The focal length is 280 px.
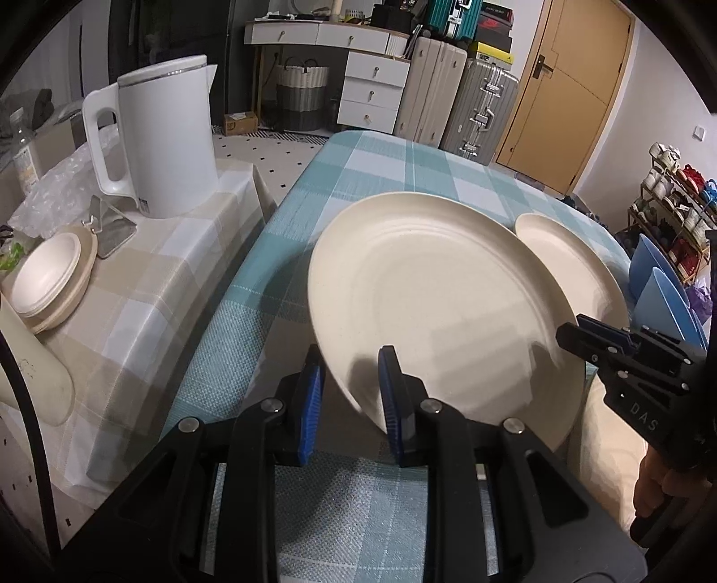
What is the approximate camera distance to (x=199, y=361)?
0.158m

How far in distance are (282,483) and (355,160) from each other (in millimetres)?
402

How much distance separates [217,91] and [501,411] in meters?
2.341

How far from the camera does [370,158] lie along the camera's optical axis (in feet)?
1.324

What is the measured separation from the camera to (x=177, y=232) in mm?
364

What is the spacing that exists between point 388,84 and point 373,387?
185.7 cm

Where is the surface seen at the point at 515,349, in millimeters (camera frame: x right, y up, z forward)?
(125, -52, 177)

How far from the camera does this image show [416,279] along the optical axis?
0.655 feet

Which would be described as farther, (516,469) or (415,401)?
(415,401)

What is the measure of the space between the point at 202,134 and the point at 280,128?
1.692 m

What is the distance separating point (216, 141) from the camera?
155.0 cm

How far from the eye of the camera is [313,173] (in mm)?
341

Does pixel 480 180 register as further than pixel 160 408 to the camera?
Yes

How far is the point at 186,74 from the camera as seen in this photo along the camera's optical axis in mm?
249

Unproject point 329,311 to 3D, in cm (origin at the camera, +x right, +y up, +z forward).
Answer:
(-1.2, -1.7, 15.6)

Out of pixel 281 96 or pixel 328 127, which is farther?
pixel 328 127

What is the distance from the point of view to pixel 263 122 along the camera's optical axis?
5.998ft

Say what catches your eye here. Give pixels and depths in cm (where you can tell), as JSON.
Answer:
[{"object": "large cream plate", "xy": [429, 305], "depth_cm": 19.1}, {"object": "metal stand", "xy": [110, 222]}, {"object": "teal checked table", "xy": [371, 161], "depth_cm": 39.3}, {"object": "beige checked side table", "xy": [148, 278], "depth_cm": 29.9}, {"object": "white kettle", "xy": [157, 139], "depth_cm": 29.1}]
